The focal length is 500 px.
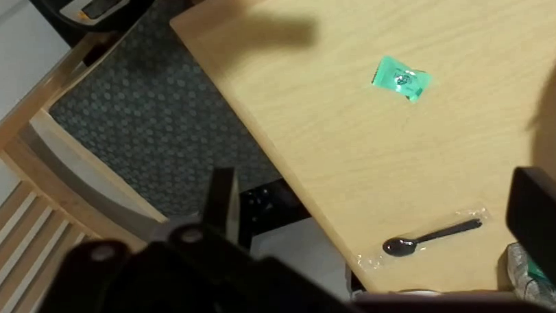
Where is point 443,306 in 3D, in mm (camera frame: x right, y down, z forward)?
(31, 28, 96)

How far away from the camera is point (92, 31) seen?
116.6 cm

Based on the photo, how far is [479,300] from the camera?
98 millimetres

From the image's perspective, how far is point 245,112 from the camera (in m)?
0.60

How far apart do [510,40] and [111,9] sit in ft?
2.94

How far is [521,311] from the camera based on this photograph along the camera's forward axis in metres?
0.09

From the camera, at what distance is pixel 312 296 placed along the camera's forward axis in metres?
0.09

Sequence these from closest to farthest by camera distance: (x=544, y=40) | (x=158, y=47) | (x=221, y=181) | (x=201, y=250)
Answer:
(x=201, y=250)
(x=221, y=181)
(x=544, y=40)
(x=158, y=47)

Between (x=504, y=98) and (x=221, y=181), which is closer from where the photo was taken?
(x=221, y=181)

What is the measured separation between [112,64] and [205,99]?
18.1 cm

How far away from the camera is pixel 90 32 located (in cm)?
116.6

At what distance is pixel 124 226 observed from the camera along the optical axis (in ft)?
3.83

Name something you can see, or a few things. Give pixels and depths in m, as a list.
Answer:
- plastic-wrapped black spoon [437,235]: 0.688 m
- small teal-green packet [402,78]: 0.549 m
- worktop [478,129]: 0.581 m

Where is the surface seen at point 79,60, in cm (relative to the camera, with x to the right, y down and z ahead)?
(-48.5, -23.5, 122.3)

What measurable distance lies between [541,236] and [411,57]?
1.370 feet

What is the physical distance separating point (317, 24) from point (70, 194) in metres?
0.77

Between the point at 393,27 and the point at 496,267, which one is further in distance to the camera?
the point at 496,267

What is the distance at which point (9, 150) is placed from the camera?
1.02 metres
